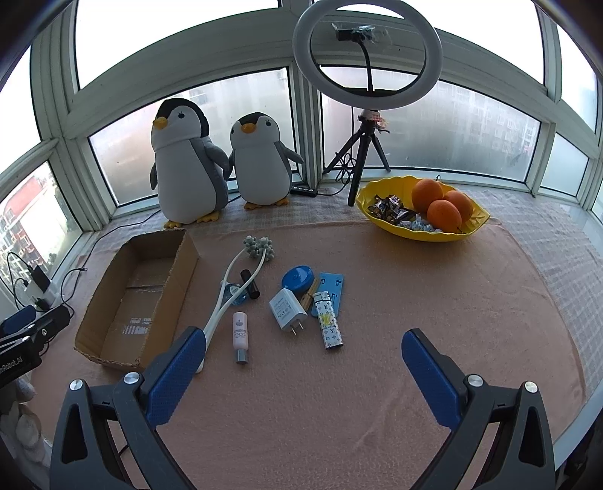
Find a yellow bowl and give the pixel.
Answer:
[376, 214]

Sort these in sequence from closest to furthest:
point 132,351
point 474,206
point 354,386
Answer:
point 354,386, point 132,351, point 474,206

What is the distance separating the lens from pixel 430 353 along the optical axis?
7.9 cm

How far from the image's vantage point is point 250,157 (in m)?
0.441

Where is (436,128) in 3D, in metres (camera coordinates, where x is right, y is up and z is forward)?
(0.372, 0.372, 0.491)

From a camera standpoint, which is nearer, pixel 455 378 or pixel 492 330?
pixel 455 378

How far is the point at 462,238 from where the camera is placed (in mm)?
362

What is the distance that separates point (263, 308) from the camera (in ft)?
1.087

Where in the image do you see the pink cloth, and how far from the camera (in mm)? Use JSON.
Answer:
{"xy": [433, 287], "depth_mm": 331}

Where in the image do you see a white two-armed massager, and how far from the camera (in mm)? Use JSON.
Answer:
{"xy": [218, 314], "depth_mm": 302}

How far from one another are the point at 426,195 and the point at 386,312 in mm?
279

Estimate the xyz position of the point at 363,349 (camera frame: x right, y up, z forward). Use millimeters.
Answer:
(78, -112, 276)

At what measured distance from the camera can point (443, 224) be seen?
1.231 feet

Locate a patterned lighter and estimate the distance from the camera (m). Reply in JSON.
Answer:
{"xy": [329, 319], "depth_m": 0.296}

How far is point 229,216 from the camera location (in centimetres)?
51.4

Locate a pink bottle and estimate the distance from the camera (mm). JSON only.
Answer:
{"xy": [239, 331], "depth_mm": 287}

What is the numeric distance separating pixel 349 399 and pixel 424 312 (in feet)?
0.541

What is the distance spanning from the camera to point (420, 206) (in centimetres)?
44.5

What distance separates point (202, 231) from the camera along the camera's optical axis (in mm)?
483

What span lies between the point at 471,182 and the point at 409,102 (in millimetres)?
416

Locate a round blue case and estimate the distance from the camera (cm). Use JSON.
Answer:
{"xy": [298, 277], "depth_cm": 34.2}

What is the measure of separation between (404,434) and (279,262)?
0.321 m
